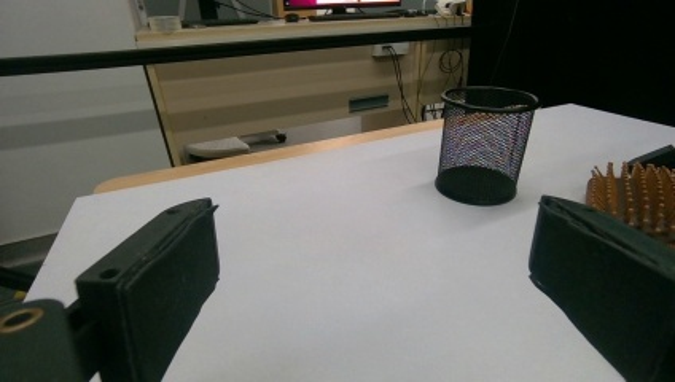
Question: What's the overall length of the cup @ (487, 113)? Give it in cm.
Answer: 12.5

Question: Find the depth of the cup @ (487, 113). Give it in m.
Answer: 0.297

